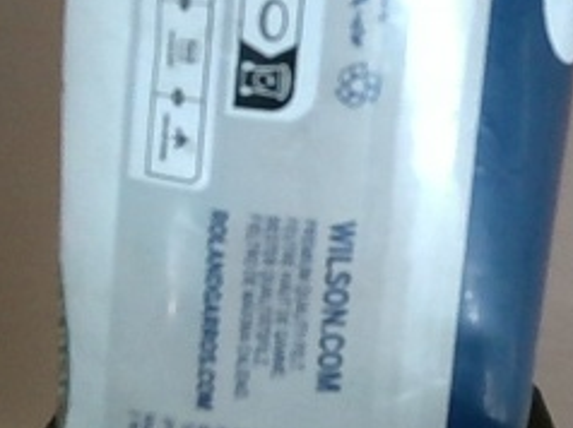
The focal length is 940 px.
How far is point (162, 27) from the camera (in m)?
0.107
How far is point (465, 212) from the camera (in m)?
0.114
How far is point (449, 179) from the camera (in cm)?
11.2
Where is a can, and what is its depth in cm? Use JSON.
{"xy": [335, 128], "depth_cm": 10.7}
